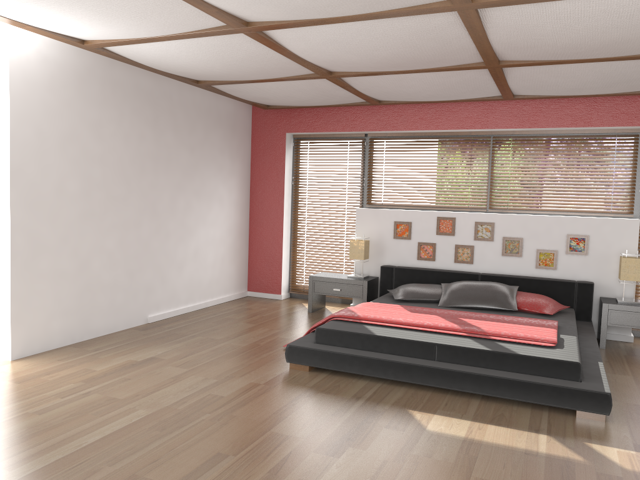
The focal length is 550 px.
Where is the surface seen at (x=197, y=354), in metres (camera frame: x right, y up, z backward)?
(-0.99, -0.93, -4.48)

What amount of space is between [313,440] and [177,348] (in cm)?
205

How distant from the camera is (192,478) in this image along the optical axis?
8.24ft

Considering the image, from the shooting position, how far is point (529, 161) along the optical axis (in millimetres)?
6016

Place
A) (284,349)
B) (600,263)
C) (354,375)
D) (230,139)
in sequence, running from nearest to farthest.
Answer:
(354,375), (284,349), (600,263), (230,139)

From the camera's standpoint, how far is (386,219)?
6.35 metres

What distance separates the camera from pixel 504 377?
355cm

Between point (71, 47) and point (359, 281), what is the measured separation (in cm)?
352

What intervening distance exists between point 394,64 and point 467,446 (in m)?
2.75

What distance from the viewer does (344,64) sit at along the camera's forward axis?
435 cm

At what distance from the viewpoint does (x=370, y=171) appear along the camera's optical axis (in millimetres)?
6679

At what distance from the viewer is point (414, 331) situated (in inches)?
166

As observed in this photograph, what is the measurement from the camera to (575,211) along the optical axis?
5.80 meters

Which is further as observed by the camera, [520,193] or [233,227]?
[233,227]

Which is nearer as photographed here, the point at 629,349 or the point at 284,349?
the point at 284,349

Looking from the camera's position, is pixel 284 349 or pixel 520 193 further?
pixel 520 193

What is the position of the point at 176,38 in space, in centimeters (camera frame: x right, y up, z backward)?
(-99, 140, -384)

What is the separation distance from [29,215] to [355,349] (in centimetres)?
267

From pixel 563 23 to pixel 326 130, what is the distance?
375cm

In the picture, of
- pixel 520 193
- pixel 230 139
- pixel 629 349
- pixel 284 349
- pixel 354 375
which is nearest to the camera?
pixel 354 375

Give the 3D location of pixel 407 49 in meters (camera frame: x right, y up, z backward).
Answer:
(0.60, 1.30, -3.80)

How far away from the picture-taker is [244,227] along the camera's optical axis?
279 inches

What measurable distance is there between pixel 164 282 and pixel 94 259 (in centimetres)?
100
